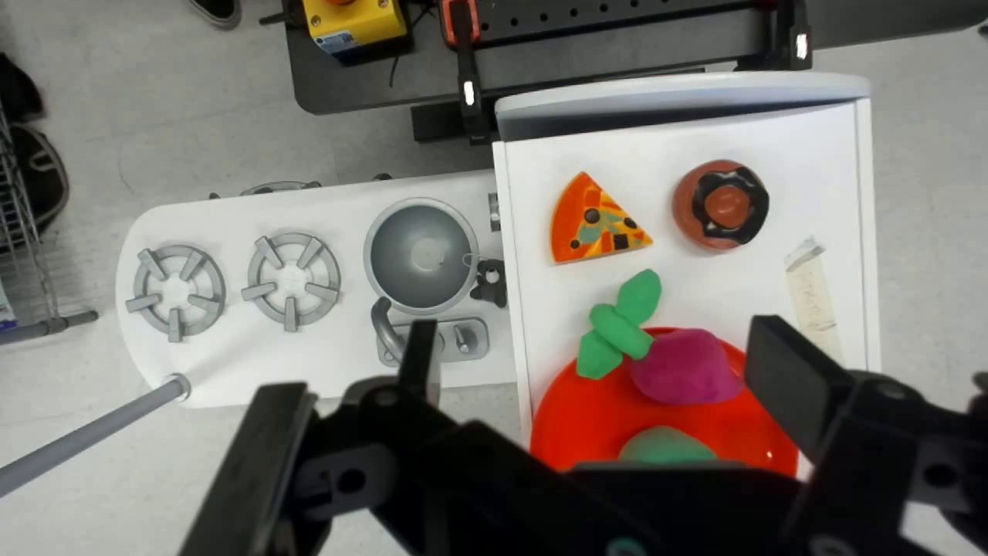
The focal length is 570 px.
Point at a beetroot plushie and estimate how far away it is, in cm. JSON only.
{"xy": [687, 368], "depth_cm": 36.6}
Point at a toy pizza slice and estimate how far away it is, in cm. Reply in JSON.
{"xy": [594, 225], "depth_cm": 39.1}
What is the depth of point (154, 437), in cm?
135.2
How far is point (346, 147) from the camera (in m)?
1.26
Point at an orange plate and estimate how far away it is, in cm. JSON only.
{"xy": [575, 425], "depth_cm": 40.9}
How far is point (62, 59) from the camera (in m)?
1.27
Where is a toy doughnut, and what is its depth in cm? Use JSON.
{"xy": [718, 206], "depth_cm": 37.2}
